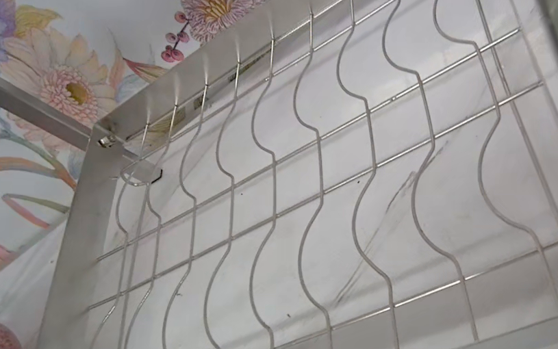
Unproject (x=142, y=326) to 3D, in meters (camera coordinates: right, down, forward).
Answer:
(-0.106, 0.119, 0.415)

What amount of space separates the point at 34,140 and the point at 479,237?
526mm

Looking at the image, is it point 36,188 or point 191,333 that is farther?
point 36,188

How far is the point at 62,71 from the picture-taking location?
56.0cm

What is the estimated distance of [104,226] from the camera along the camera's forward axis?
0.441m

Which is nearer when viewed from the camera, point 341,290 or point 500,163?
point 500,163

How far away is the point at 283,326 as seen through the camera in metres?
0.306

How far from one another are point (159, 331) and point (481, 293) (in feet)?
0.874

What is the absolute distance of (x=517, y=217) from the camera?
0.226 m

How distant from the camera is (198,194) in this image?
0.453m

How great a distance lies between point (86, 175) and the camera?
0.455 metres

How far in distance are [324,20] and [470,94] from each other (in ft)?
0.499

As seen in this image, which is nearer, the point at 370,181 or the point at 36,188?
the point at 370,181

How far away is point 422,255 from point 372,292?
0.038m

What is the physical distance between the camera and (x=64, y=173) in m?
0.644

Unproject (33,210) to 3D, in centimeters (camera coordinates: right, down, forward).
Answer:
(-28.9, 4.8, 68.1)

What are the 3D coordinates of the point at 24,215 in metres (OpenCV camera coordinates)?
(-0.301, 0.055, 0.687)

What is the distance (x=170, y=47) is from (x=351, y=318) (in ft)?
1.199

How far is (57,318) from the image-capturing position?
1.240 feet

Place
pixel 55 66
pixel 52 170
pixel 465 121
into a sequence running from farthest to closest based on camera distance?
pixel 52 170 → pixel 55 66 → pixel 465 121

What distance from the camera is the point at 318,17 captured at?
0.385 m

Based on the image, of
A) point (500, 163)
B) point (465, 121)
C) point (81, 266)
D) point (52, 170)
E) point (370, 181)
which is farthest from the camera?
point (52, 170)

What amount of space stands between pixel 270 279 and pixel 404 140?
0.129 m
